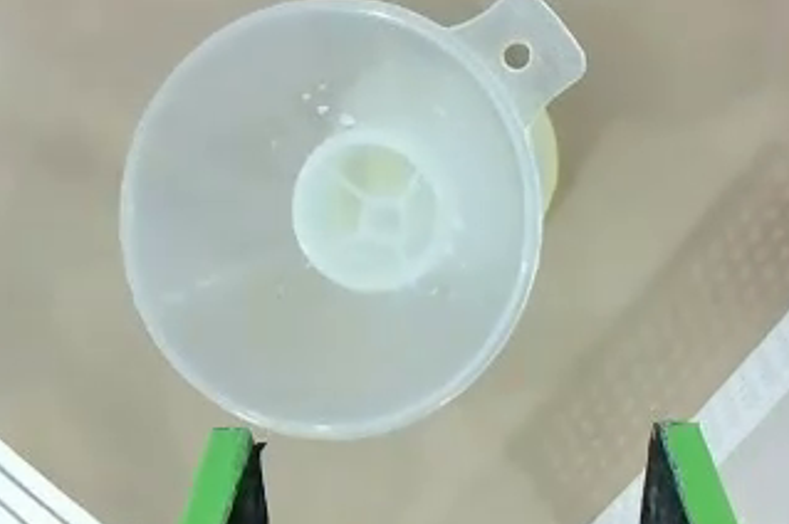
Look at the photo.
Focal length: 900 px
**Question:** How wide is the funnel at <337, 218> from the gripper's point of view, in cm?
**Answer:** Looks like 9.7 centimetres.

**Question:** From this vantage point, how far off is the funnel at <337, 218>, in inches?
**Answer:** It's 9.9 inches away.

